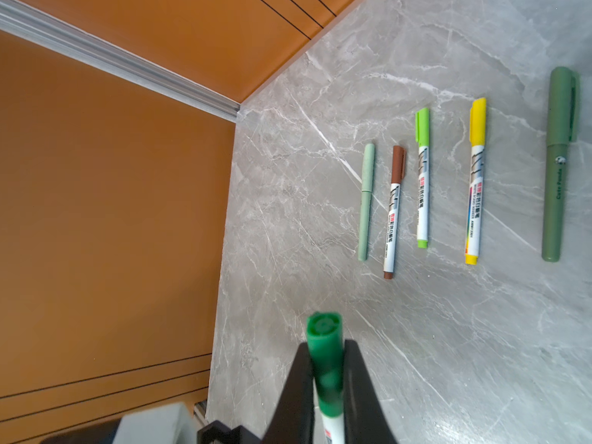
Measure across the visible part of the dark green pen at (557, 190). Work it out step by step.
True size: about 13.7 cm
Endpoints: (553, 261), (566, 67)
Size in pixels = sqrt((566 - 553)^2 + (261 - 67)^2) = 194 px
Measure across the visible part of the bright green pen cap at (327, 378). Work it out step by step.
True size: about 3.5 cm
Endpoints: (322, 313), (330, 416)
Size in pixels = sqrt((330 - 322)^2 + (416 - 313)^2) = 103 px
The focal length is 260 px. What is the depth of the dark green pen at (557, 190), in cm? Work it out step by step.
Depth = focal length * true size / size in pixels = 260 * 13.7 / 194 = 18.4 cm
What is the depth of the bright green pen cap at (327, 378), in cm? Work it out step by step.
Depth = focal length * true size / size in pixels = 260 * 3.5 / 103 = 8.8 cm
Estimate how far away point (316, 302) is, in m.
0.371
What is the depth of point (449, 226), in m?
0.251
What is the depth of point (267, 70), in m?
0.616
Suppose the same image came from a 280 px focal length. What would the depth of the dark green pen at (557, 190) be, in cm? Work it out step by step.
Depth = focal length * true size / size in pixels = 280 * 13.7 / 194 = 19.8 cm
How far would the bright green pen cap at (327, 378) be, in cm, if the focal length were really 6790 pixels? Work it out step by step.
Depth = focal length * true size / size in pixels = 6790 * 3.5 / 103 = 230.7 cm
